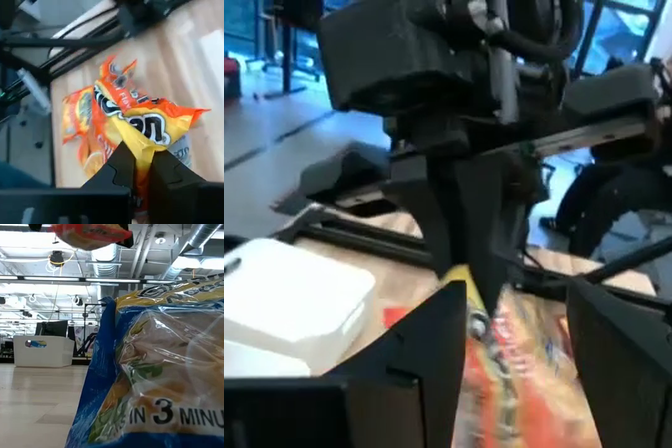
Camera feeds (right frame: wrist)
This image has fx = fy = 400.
What's nearer the camera in this picture, the spot at pixel (329, 35) or the spot at pixel (250, 251)?
(A) the spot at pixel (250, 251) (B) the spot at pixel (329, 35)
B
How far does the spot at pixel (329, 35) sit from the packet located at (511, 366)?
(A) 34cm (B) 16cm
B
Can you tell me which is farther away, the spot at pixel (272, 209) or the packet located at (511, 366)?
(A) the packet located at (511, 366) (B) the spot at pixel (272, 209)
B
Is the camera more than 7cm away from the spot at pixel (618, 102)?
(A) No (B) Yes
B
Let me know whether the spot at pixel (428, 424) is farther from the camera than 5cm.
(A) Yes (B) No
A
Which sits closer to the camera, the spot at pixel (595, 358) or the spot at pixel (366, 375), in this frame?
(A) the spot at pixel (366, 375) (B) the spot at pixel (595, 358)
A
